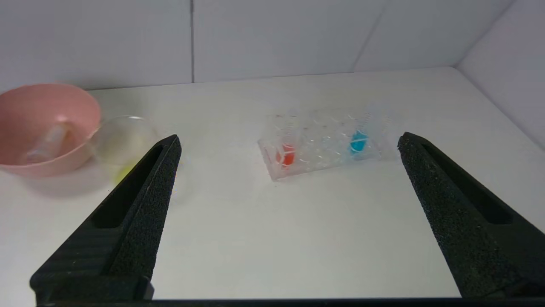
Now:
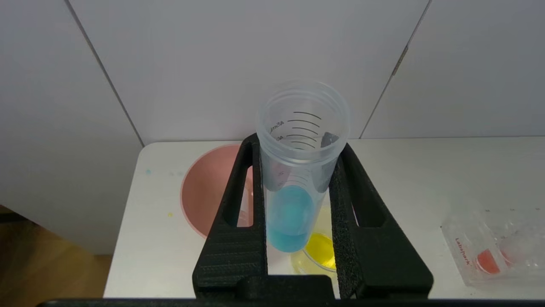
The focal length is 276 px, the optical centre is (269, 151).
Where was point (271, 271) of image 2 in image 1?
[96, 197]
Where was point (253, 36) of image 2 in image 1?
out of view
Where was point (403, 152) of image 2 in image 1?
[233, 91]
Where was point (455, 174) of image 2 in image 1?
[275, 104]
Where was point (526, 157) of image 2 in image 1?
[331, 88]
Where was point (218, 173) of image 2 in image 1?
[29, 114]
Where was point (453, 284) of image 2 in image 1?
[263, 182]
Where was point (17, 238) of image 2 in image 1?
out of view
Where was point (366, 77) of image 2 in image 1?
[166, 13]
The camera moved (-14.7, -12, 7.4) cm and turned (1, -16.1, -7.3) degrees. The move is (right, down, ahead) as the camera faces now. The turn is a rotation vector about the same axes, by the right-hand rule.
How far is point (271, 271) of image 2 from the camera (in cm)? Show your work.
Match in image 1: (96, 197)
Lens distortion: small
With the camera's turn undone = (96, 197) rotated by (-1, 16.1, 7.3) degrees = (186, 181)
Parallax in y = 181 − 271 = -90 px
Pixels from centre = 181 − 151 = 30 px
Depth = (focal length × move down − pixels from centre × move ahead) ÷ parallax = (276 × (-12) − 30 × 7.4) ÷ (-90) = (-3312 − 222) ÷ (-90) = -3534 ÷ (-90) = 39.3 cm
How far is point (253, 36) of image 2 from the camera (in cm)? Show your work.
Match in image 1: out of view, so can't triangulate
Depth ≈ 33.0 cm
